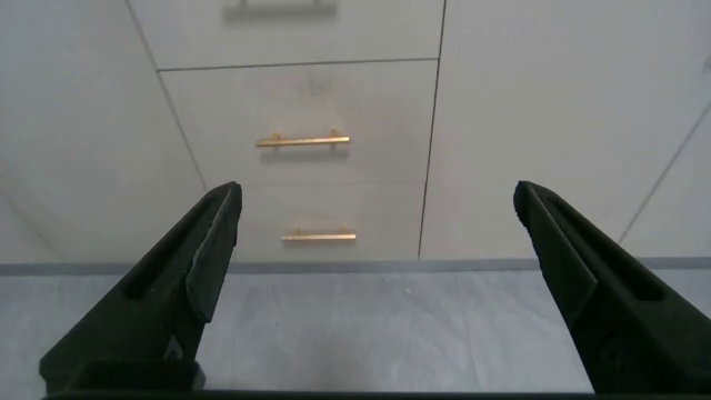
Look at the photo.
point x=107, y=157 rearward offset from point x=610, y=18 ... 18 centimeters
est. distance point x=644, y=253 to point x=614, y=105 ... 42 centimeters
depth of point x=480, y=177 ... 63 centimeters
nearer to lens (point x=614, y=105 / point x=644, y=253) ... Point x=614, y=105
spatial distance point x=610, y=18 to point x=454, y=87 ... 20 centimeters
